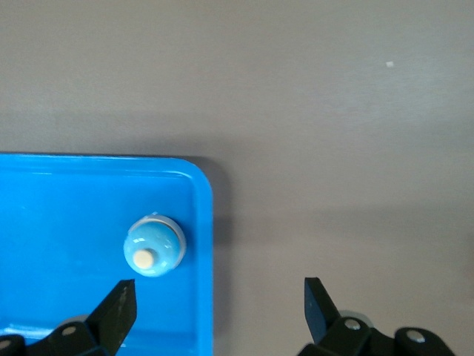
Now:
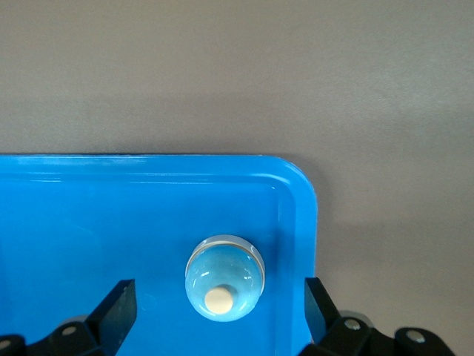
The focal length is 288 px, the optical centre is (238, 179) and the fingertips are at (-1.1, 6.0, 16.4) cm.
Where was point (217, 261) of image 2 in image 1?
[146, 232]
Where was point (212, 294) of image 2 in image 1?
[139, 254]
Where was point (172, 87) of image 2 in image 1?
[118, 106]
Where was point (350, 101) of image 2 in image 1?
[244, 119]
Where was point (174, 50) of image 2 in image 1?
[119, 79]
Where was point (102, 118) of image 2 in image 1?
[67, 127]
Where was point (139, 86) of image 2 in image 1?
[94, 104]
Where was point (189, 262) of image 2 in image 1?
[128, 233]
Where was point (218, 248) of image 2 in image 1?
[148, 223]
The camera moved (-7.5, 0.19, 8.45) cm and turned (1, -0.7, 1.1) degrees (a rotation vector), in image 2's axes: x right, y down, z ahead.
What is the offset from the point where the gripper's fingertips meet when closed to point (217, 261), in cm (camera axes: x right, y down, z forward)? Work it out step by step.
Match in image 1: (146, 232)
Lens distortion: small
With the camera's turn undone = (146, 232) rotated by (-1, 0.7, -1.1) degrees = (151, 239)
Parallax in x = 151 - 217 = -66 px
Pixels from centre = 151 - 238 = -87 px
Depth = (focal length · move right - pixels from centre · move ahead) / parallax = (288 · (-7.5) - (-87) · 8.45) / (-66) = (-2160 - (-735.15)) / (-66) = -1424.85 / (-66) = 21.6 cm
Right of the camera = (x - centre x) · depth / focal length = (217 - 238) · 21.6 / 288 = -1.6 cm
Down from the camera = (y - centre y) · depth / focal length = (261 - 179) · 21.6 / 288 = 6.2 cm
From the fingertips = (right, down, depth) - fingertips = (-1.6, 6.2, 21.6) - (-1.1, 6.0, 16.4) = (-0.5, 0.2, 5.2) cm
Would the fingertips close on that exact spot? no
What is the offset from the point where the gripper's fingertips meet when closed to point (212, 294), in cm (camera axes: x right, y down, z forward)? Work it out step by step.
Match in image 1: (139, 254)
Lens distortion: small
With the camera's turn undone = (139, 254) rotated by (-1, 0.7, -1.1) degrees = (144, 261)
Parallax in x = 144 - 212 = -68 px
Pixels from centre = 144 - 238 = -94 px
Depth = (focal length · move right - pixels from centre · move ahead) / parallax = (288 · (-7.5) - (-94) · 8.45) / (-68) = (-2160 - (-794.3)) / (-68) = -1365.7 / (-68) = 20.1 cm
Right of the camera = (x - centre x) · depth / focal length = (212 - 238) · 20.1 / 288 = -1.8 cm
Down from the camera = (y - centre y) · depth / focal length = (294 - 179) · 20.1 / 288 = 8.0 cm
From the fingertips = (right, down, depth) - fingertips = (-1.8, 8.0, 20.1) - (-1.1, 6.0, 16.4) = (-0.7, 2.0, 3.7) cm
Would the fingertips close on that exact spot? no
